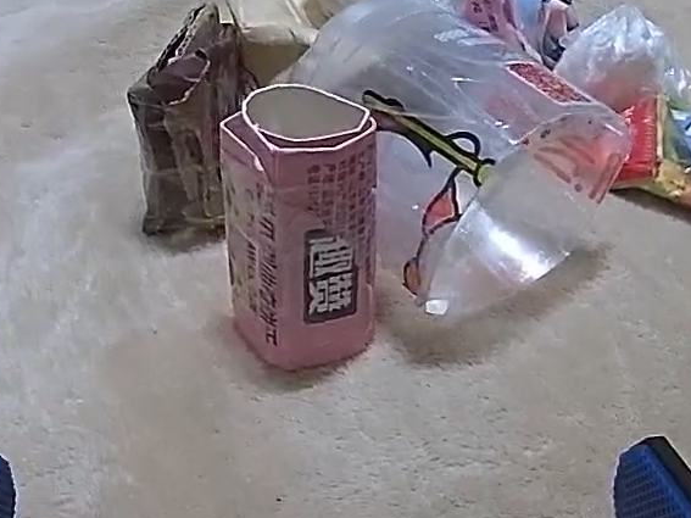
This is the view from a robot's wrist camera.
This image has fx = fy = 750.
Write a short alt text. An open pink carton stands on a fluffy cream surface in front of a clear plastic cup and crumpled packaging.
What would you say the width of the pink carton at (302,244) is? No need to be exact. about 3 cm
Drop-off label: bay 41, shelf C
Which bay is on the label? Bay 41
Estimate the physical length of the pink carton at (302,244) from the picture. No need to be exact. about 7 cm
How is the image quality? The image is somewhat soft and grainy, with bright glare on the clear plastic.
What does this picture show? It shows a robot gripper's view of assorted litter, including a pink paper carton, a tipped clear plastic cup and some wrappers, on a pale plush surface.
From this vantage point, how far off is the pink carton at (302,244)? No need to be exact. about 16 cm
